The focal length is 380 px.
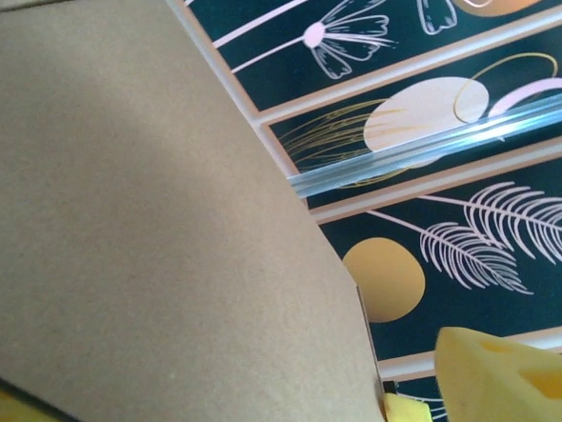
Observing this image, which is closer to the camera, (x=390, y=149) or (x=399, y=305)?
(x=399, y=305)

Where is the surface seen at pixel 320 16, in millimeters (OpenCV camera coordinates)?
(54, -264, 505)

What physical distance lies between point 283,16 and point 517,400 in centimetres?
52.7

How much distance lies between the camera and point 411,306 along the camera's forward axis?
746 mm

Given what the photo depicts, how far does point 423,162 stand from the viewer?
834 mm

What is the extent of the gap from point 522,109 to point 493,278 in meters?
0.36

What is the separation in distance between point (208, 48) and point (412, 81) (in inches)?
14.04

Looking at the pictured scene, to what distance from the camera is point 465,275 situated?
73.0 cm

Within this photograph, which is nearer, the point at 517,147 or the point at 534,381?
the point at 534,381

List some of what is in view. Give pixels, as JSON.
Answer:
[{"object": "cardboard", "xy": [158, 226]}]

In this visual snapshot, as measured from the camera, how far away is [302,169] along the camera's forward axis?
865mm

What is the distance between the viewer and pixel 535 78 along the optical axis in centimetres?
69.0

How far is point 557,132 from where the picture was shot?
0.76 m

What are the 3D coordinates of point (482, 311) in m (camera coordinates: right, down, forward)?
(0.380, 0.190, 0.698)

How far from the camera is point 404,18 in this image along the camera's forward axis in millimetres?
528

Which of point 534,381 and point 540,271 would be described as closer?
point 534,381

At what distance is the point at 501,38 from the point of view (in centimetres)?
58.9

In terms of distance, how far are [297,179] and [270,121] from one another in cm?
22.5
